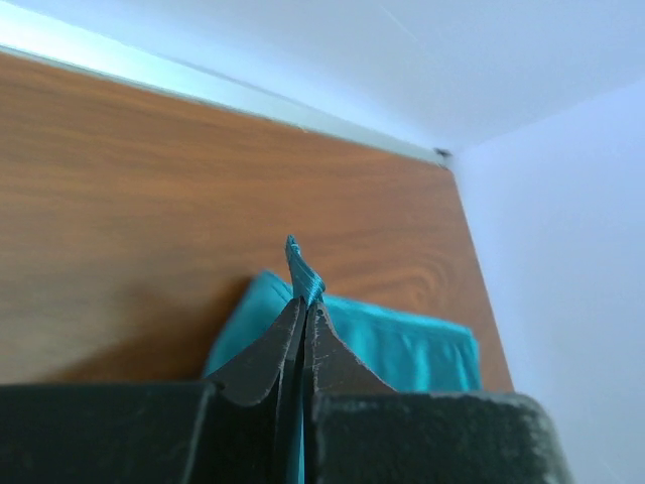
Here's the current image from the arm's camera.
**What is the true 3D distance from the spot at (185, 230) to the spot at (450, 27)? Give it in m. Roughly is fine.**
Measured in 3D, the distance from the spot at (185, 230) to the spot at (450, 27) is 0.23 meters.

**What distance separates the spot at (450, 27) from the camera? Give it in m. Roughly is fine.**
Relative to the camera, the spot at (450, 27) sits at a depth of 0.27 meters.

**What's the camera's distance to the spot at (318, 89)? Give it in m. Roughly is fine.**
The spot at (318, 89) is at a depth of 0.31 meters.

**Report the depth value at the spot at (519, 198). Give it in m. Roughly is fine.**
The depth of the spot at (519, 198) is 0.62 meters.

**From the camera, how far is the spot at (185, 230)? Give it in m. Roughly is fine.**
The estimated depth of the spot at (185, 230) from the camera is 0.19 meters.

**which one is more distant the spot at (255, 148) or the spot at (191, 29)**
Between the spot at (255, 148) and the spot at (191, 29), the object deeper in the scene is the spot at (255, 148).

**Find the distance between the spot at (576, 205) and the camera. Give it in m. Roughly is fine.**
The spot at (576, 205) lies at roughly 0.58 meters from the camera.

